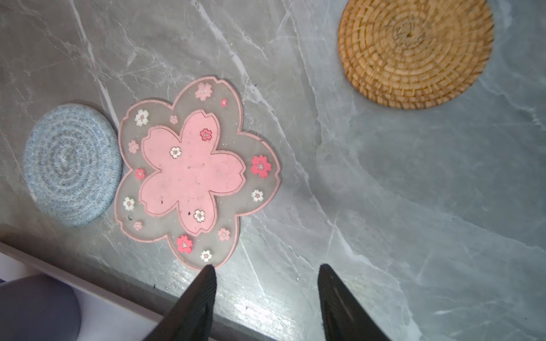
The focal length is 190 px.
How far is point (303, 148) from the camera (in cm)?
15.7
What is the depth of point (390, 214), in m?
0.15
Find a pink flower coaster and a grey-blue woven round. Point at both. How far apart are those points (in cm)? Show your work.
Pink flower coaster: at (202, 178), depth: about 16.8 cm
Grey-blue woven round: at (72, 158), depth: about 18.3 cm
Difference across the image: about 13.0 cm
Depth difference = 18.3 - 16.8 = 1.5 cm
Straight-line distance = sqrt(difference across the image^2 + depth difference^2) = sqrt(13.0^2 + 1.5^2) = 13.1 cm
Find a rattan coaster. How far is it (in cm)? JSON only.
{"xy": [416, 47], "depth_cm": 14.3}
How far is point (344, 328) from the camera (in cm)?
6.5
